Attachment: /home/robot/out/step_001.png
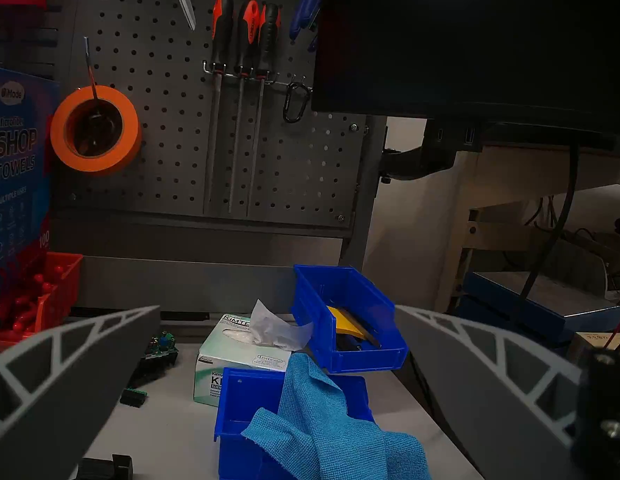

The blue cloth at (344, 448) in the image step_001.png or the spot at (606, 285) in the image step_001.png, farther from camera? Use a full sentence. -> Comparing the spot at (606, 285) in the image step_001.png and the blue cloth at (344, 448) in the image step_001.png, the more distant object is the spot at (606, 285) in the image step_001.png.
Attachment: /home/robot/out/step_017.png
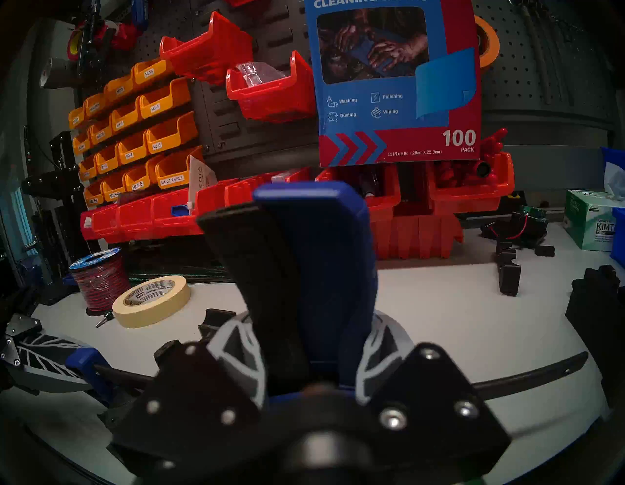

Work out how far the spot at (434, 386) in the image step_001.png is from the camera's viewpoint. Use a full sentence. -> The spot at (434, 386) in the image step_001.png is at a depth of 9.1 centimeters.
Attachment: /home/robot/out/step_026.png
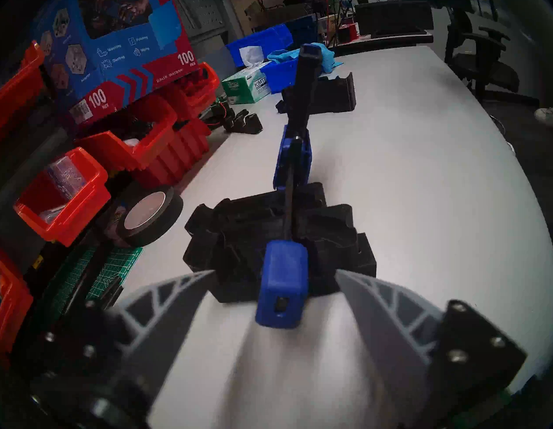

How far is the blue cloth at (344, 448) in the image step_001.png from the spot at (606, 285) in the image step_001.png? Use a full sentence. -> The distance from the blue cloth at (344, 448) in the image step_001.png to the spot at (606, 285) in the image step_001.png is 66.0 centimeters.
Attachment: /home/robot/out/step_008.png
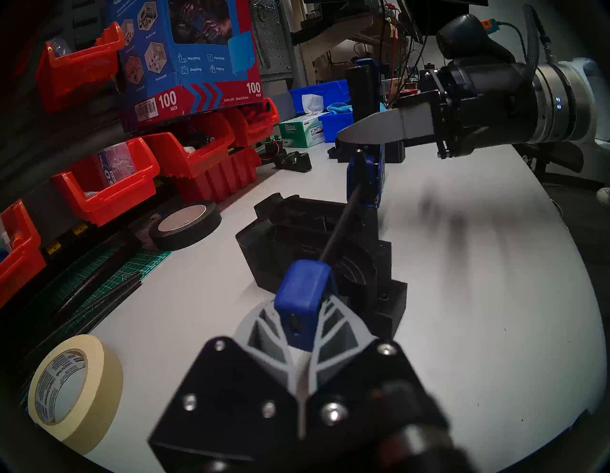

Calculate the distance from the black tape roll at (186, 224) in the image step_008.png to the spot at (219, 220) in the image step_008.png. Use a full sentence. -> The segment joining the black tape roll at (186, 224) in the image step_008.png and the spot at (219, 220) in the image step_008.png has a length of 5.0 centimeters.
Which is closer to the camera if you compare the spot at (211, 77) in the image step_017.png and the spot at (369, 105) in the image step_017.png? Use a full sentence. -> Comparing how far the spot at (211, 77) in the image step_017.png and the spot at (369, 105) in the image step_017.png are from the camera, the nearer is the spot at (369, 105) in the image step_017.png.
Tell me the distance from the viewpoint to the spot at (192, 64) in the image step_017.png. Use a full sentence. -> The image puts the spot at (192, 64) in the image step_017.png at a depth of 32.7 centimeters.
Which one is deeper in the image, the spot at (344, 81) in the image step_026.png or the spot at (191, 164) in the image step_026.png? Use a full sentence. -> Between the spot at (191, 164) in the image step_026.png and the spot at (344, 81) in the image step_026.png, the greater distance from the camera belongs to the spot at (191, 164) in the image step_026.png.
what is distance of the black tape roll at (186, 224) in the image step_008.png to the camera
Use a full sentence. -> The black tape roll at (186, 224) in the image step_008.png lies at roughly 32.7 centimeters from the camera.
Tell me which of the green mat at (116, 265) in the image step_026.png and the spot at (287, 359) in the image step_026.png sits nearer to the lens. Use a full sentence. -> Weighing the green mat at (116, 265) in the image step_026.png against the spot at (287, 359) in the image step_026.png for camera distance, the nearer is the spot at (287, 359) in the image step_026.png.
